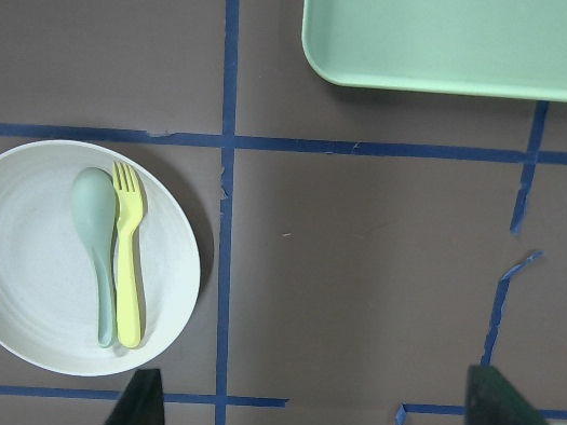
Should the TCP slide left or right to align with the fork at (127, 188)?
left

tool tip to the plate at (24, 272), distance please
35.8 cm

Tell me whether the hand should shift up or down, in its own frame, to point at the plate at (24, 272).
down

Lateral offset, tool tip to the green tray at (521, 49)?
right: 16.4 cm

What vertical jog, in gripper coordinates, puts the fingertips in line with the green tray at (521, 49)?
up: 14.6 cm

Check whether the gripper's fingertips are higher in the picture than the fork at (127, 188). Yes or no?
no

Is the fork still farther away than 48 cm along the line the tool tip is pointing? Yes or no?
no

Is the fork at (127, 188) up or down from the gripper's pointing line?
up

